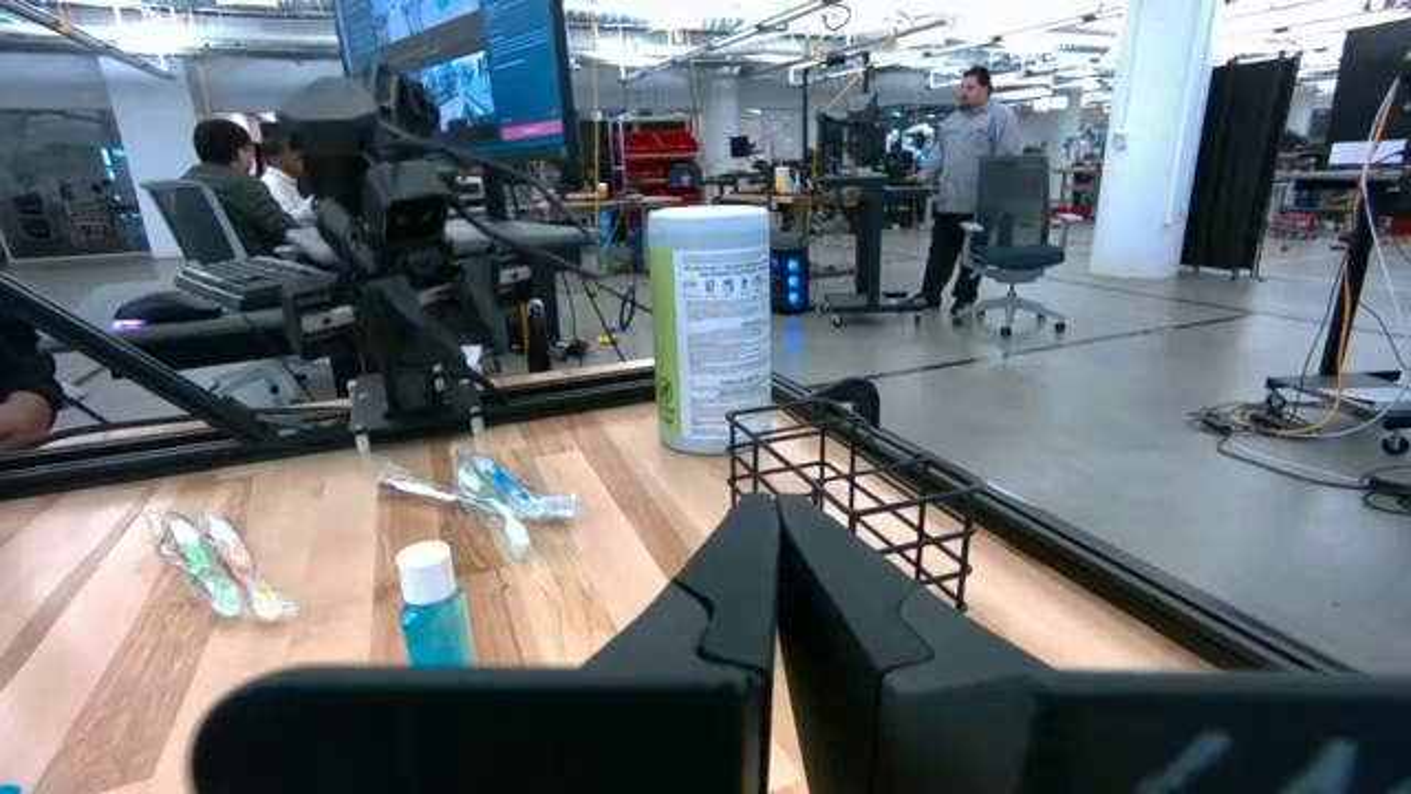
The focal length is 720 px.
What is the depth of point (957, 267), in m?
4.887
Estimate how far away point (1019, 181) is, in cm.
420.4
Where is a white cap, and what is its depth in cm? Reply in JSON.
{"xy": [424, 581], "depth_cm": 28.7}
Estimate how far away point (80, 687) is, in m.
0.368
